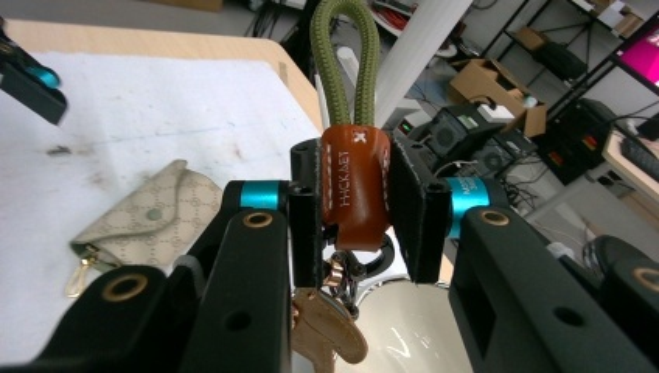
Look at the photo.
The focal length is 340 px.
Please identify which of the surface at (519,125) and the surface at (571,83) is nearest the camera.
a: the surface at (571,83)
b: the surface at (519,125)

b: the surface at (519,125)

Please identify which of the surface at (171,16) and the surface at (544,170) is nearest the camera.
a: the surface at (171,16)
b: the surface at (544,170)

a: the surface at (171,16)

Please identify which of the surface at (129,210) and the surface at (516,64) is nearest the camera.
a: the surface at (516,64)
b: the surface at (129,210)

b: the surface at (129,210)

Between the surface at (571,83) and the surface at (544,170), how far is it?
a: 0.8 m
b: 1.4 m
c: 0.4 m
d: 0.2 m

a: 0.8 m

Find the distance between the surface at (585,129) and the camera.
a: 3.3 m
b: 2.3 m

b: 2.3 m

